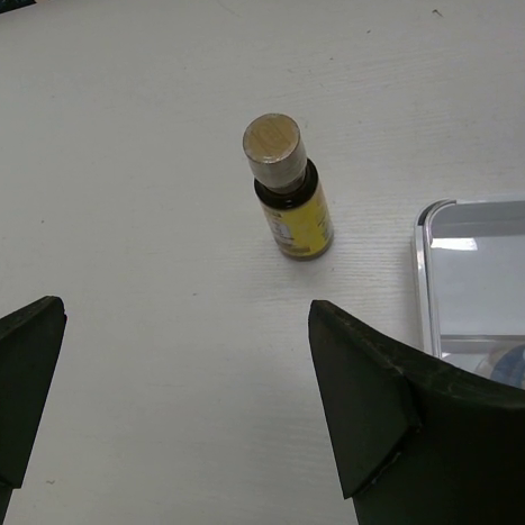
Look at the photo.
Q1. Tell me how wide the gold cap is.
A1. About 26 millimeters.

